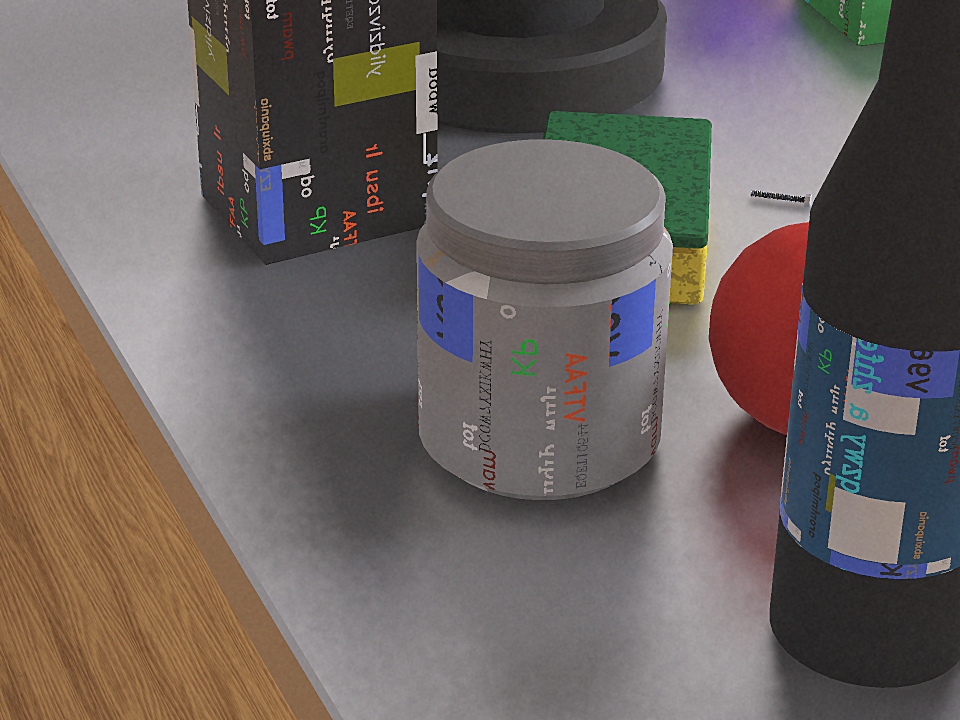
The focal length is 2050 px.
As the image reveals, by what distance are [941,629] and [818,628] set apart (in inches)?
1.39

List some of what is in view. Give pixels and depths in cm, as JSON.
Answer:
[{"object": "bolt", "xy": [783, 197], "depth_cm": 86.4}]

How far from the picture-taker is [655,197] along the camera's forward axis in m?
0.654

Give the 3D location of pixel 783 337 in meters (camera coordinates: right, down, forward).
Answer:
(0.099, -0.007, 0.671)

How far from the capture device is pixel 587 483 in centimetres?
67.2

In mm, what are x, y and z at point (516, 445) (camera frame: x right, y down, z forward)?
(12, 28, 662)

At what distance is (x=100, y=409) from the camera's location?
72.71 inches

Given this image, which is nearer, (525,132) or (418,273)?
(418,273)

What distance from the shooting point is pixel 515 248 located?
0.629 meters

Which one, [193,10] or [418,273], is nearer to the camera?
[418,273]

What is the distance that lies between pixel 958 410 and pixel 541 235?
14.6 cm

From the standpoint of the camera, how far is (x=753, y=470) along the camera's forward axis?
0.695 metres

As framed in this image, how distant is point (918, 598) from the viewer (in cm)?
58.3

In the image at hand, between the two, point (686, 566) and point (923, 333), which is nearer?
point (923, 333)

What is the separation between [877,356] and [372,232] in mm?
328

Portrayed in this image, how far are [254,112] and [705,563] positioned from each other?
260 millimetres

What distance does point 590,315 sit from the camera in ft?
2.093

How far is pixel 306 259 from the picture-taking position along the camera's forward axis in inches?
32.28
